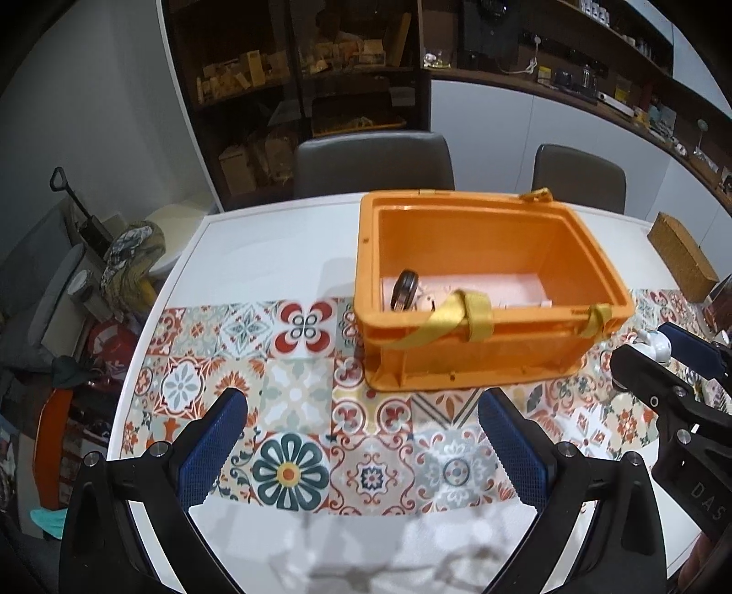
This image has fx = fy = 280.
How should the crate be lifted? Keep it level, supporting both ends
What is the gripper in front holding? Nothing, its jaws are open and empty
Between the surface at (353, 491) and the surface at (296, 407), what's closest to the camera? The surface at (353, 491)
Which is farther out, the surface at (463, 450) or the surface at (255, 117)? The surface at (255, 117)
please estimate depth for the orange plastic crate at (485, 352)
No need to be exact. 26 cm
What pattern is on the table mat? Colourful floral and geometric tiles
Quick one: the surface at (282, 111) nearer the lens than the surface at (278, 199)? Nope
